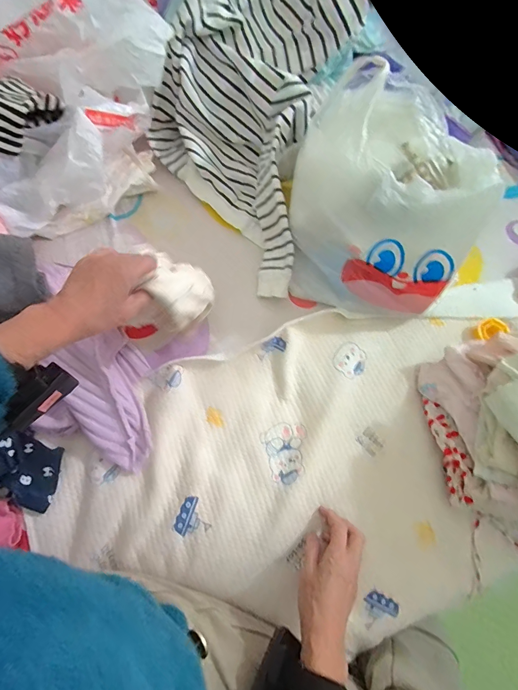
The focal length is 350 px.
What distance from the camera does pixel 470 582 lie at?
19.75 inches

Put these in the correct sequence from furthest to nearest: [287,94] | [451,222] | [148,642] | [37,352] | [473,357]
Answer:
[287,94]
[473,357]
[451,222]
[37,352]
[148,642]

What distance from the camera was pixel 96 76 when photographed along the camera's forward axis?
572 mm

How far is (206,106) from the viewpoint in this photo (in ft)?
2.07

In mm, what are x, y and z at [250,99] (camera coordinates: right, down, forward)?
(-15, -434, 610)

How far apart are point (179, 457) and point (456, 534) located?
1.364 feet

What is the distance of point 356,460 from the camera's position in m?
0.53

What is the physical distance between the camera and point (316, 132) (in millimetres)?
509

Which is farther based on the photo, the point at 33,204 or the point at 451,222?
the point at 33,204

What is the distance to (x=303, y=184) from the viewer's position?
53.3 cm

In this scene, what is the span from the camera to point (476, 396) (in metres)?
0.50

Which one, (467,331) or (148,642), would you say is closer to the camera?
(148,642)

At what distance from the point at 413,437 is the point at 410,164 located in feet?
1.28

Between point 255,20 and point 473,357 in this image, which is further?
point 255,20

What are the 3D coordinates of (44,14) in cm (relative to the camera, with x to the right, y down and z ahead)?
(-33.3, -51.2, 53.5)

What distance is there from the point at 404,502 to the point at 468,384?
0.20m

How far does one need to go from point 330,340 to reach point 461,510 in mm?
312

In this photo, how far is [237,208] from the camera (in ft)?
2.21

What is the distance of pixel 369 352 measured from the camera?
58.0 cm

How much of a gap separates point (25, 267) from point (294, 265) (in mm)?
395

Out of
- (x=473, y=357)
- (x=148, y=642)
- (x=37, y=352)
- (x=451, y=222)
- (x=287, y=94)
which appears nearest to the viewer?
(x=148, y=642)

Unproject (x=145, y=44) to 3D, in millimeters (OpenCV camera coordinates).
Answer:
(-173, -460, 529)

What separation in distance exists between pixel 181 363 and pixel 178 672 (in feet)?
1.19
